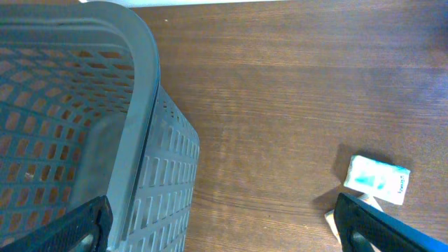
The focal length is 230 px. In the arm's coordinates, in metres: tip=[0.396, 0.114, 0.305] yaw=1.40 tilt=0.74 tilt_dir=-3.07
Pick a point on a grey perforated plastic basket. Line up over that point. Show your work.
Grey perforated plastic basket: at (100, 139)
Spot straight below the gripper: (262, 191)
Gap right in the image ≈ -0.314 m
Gap up in the image ≈ 0.094 m
Image right, in the arm's axes = (cos(yaw), sin(yaw)) = (cos(1.40), sin(1.40)) = (0.170, 0.985)
Image up, in the arm's axes = (-sin(yaw), cos(yaw)) = (-0.985, 0.170)
Move = gap right · image right + gap up · image up = -0.314 · (0.170, 0.985) + 0.094 · (-0.985, 0.170) = (-0.146, -0.293) m
Target = tip + move = (0.396, 0.114) + (-0.146, -0.293) = (0.250, -0.179) m
Length of the move = √((-0.146)² + (-0.293)²) = 0.327 m
Already lined up (within 0.02 m)? 0.327 ≥ 0.02, so no
